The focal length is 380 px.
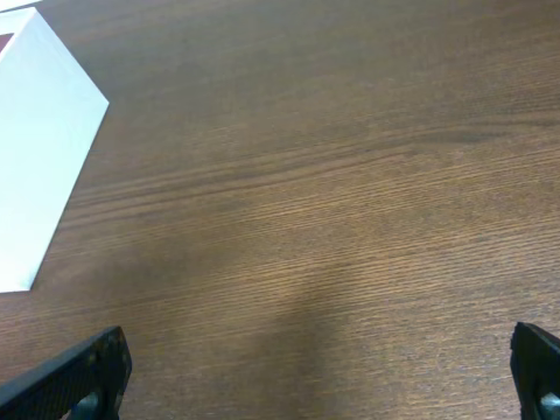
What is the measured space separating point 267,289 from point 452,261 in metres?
0.107

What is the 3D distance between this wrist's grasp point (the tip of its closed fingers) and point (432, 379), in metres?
0.115

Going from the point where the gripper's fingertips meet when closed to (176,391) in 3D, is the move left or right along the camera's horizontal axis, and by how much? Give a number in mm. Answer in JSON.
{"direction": "left", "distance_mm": 62}

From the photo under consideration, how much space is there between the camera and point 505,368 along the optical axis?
0.171 meters

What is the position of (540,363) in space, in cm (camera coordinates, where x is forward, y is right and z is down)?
(7.7, 5.7, 3.3)

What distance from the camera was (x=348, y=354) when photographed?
0.633 feet

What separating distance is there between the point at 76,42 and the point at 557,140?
0.501 meters

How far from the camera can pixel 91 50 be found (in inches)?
17.40

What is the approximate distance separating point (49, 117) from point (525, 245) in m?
0.336

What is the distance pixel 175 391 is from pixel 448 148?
8.77 inches

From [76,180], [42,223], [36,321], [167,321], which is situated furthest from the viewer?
[76,180]

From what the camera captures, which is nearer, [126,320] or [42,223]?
[126,320]

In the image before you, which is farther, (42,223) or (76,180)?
(76,180)

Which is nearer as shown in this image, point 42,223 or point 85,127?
point 42,223

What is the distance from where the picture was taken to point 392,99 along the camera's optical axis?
0.286 m

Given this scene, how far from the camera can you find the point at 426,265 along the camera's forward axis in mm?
208

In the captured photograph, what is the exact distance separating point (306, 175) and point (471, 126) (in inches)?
4.76

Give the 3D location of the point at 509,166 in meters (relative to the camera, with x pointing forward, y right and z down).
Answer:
(0.229, 0.146, -0.028)

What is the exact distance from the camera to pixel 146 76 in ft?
1.265

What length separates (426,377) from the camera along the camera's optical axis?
17.7cm

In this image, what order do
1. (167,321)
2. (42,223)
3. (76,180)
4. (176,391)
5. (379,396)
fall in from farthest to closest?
(76,180) → (42,223) → (167,321) → (176,391) → (379,396)

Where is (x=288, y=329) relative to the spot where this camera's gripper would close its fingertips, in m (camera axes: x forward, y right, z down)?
(0.113, -0.002, 0.031)

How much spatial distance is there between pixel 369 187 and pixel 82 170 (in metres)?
0.237

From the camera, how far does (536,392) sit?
7.9 centimetres

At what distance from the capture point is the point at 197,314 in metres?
0.227

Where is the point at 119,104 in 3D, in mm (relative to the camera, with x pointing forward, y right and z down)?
(368, -150, -100)

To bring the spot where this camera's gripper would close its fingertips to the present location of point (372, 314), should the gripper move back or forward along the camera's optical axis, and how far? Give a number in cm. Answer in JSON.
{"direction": "forward", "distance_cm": 10.6}
